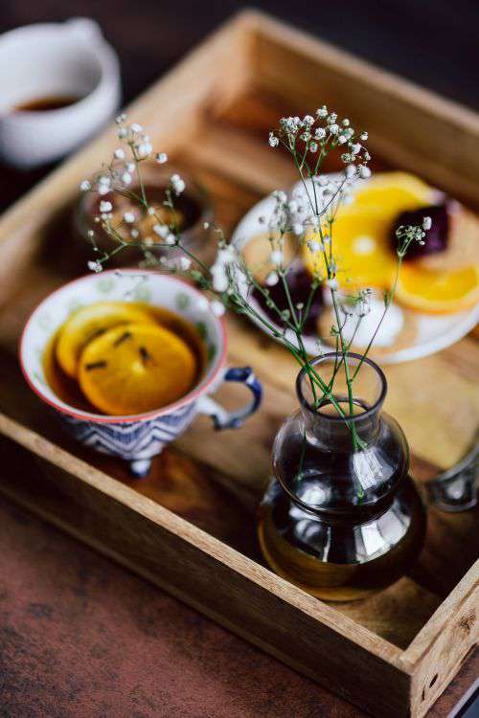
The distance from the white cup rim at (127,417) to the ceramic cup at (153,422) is 0.6 inches.
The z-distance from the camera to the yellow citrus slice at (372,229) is 30.9 inches.
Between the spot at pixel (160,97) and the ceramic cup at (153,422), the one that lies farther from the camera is the spot at pixel (160,97).
